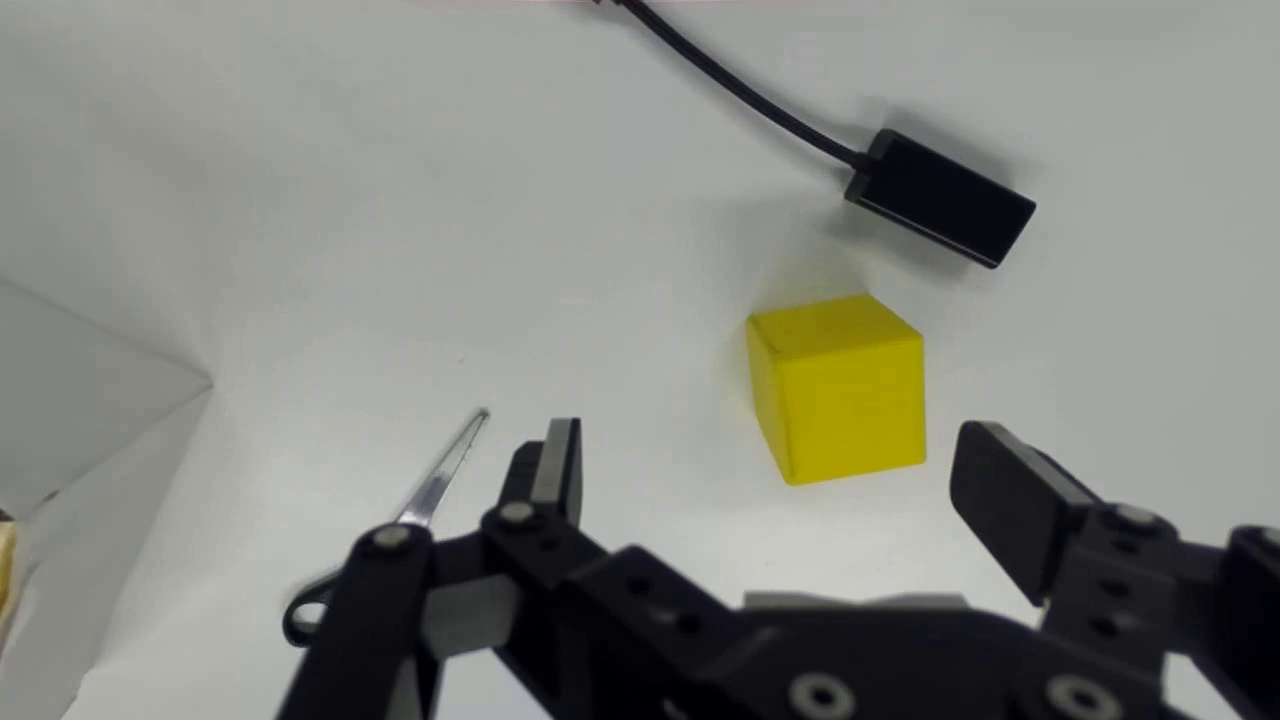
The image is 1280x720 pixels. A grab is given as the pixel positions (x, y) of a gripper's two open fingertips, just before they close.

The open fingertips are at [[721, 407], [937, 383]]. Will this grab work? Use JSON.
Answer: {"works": true}

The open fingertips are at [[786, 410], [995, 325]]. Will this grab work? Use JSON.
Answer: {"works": false, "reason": "finger_hits_object"}

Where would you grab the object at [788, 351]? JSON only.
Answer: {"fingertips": [[710, 372], [941, 389]]}

